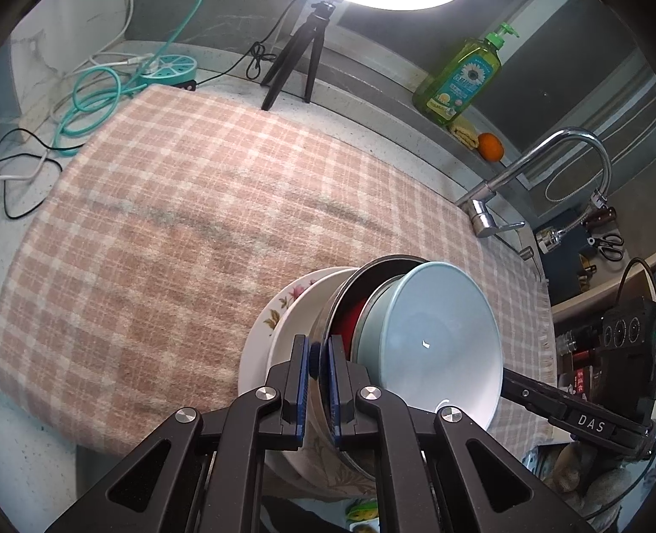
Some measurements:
[request] Determine whether the plaid cloth at <176, 213> is positioned farther from the camera than pixel <167, 325>. Return a boolean.
[reply] True
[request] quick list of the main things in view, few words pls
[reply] Stacked dishes, cloth, faucet, soap bottle, tripod, cables, scissors
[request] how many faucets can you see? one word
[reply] One
[request] How far from pixel <505, 277> is pixel <484, 261>?
[reply] 83 mm.
[request] need distance the plaid cloth at <176, 213> to pixel <114, 208>
[reply] 69 mm.
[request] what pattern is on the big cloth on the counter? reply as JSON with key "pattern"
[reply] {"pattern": "checked"}
[request] At what distance from the camera does pixel <114, 208> appear?
[reply] 184 mm.
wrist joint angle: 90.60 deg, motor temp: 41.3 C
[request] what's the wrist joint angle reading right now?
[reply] The wrist joint angle is 90.60 deg.
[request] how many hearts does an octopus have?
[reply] An octopus has three hearts.
